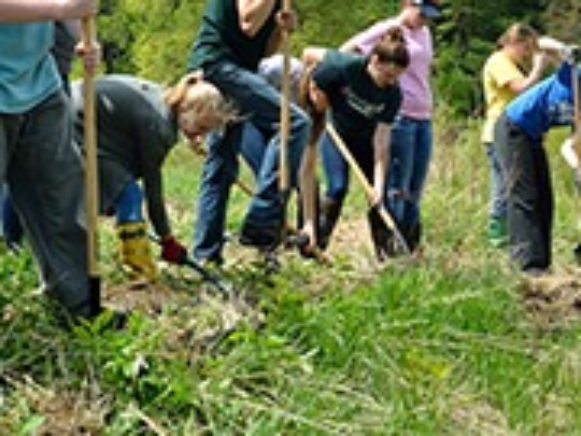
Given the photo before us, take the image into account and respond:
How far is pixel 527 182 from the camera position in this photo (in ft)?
24.6

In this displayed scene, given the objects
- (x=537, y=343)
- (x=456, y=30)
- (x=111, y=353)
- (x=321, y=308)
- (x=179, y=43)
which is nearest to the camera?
(x=111, y=353)

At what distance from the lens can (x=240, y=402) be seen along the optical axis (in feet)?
14.1

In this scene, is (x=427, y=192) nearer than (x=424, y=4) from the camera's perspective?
No

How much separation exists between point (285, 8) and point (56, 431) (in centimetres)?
276

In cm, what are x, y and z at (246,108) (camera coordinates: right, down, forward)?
(-19, -48, 646)

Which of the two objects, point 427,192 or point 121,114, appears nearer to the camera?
point 121,114

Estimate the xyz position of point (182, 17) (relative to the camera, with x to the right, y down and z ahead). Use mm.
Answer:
(-1955, -3656, 27210)

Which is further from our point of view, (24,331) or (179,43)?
(179,43)

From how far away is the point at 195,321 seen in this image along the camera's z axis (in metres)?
4.97

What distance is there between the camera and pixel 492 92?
8716 millimetres

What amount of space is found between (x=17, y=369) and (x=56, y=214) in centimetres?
61

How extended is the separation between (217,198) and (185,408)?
7.70 ft

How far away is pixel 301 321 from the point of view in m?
4.96

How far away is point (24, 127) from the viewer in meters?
4.71

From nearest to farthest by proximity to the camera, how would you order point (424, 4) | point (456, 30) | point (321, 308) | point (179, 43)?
point (321, 308), point (424, 4), point (179, 43), point (456, 30)

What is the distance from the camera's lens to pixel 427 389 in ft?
16.1

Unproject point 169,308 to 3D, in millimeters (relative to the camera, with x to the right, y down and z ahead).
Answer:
(-411, 309, 5178)

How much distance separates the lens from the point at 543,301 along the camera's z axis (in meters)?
6.93

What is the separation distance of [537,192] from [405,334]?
2.38m

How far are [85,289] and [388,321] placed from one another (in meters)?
1.16

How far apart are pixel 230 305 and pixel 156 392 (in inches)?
36.4

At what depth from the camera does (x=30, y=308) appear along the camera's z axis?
15.2 feet
